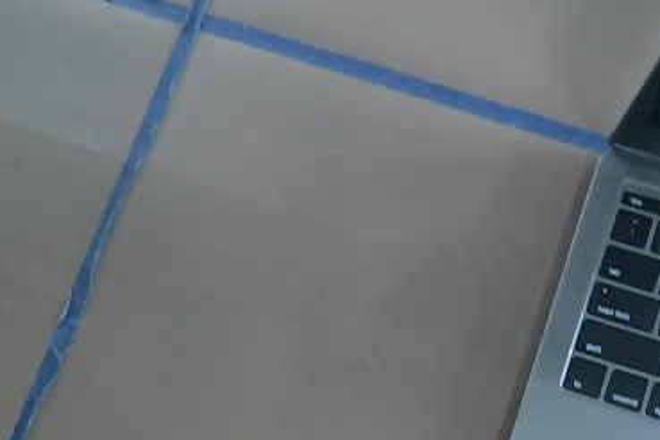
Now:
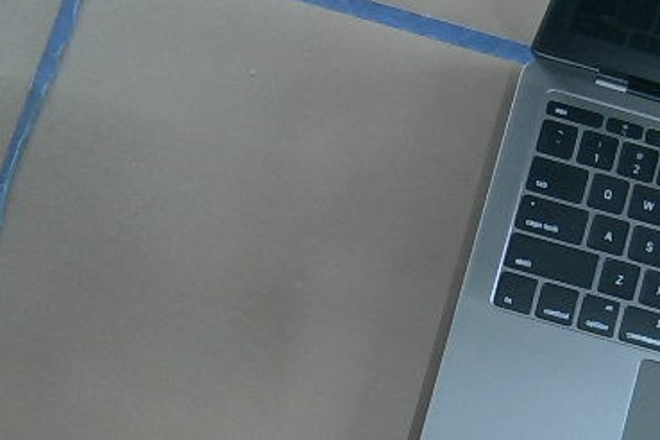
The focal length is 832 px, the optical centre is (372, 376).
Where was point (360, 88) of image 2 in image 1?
[439, 171]
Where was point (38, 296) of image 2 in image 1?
[123, 360]
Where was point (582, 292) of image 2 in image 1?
[651, 380]
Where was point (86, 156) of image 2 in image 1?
[175, 228]
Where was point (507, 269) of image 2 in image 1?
[577, 354]
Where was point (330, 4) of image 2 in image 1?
[413, 90]
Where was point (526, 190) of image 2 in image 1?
[599, 277]
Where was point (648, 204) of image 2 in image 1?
out of view
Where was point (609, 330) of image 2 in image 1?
out of view
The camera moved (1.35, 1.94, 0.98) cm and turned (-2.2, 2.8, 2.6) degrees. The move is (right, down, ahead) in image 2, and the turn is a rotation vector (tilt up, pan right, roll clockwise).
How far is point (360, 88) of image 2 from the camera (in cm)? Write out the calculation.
Same point in image 1: (439, 171)
Lens distortion: small
Corrected for the turn = (439, 171) rotated by (2.2, -2.8, -2.6) degrees = (389, 135)
Shift in y = 135 - 88 = 47 px
Pixels from centre = 135 - 376 = -241 px
Depth = (focal length · move down - pixels from centre · move ahead) / shift = (832 · 1.94 - (-241) · 0.98) / 47 = (1614.08 - (-236.18)) / 47 = 1850.26 / 47 = 39.4 cm
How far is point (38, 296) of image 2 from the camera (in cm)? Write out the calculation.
Same point in image 1: (123, 360)
Lens distortion: small
Corrected for the turn = (123, 360) rotated by (2.2, -2.8, -2.6) degrees = (76, 340)
Shift in y = 340 - 296 = 44 px
Pixels from centre = 340 - 376 = -36 px
Depth = (focal length · move down - pixels from centre · move ahead) / shift = (832 · 1.94 - (-36) · 0.98) / 44 = (1614.08 - (-35.28)) / 44 = 1649.36 / 44 = 37.5 cm
